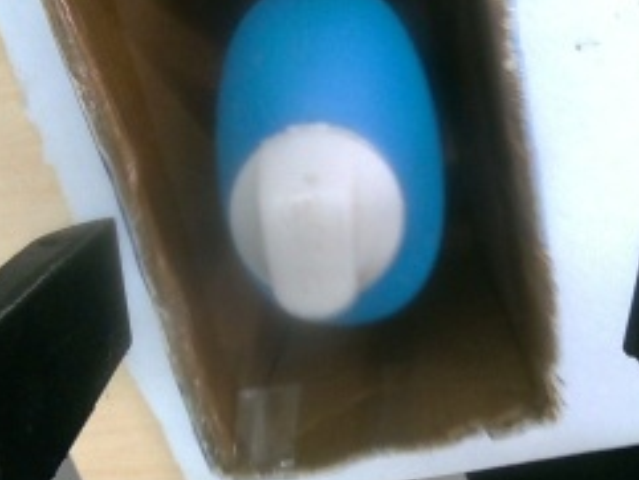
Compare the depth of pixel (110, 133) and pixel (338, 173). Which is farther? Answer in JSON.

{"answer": "pixel (110, 133)"}

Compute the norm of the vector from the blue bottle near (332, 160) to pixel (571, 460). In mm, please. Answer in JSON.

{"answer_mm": 431}

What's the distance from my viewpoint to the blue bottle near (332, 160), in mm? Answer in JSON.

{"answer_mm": 102}

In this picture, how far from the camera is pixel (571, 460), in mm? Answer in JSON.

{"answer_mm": 443}

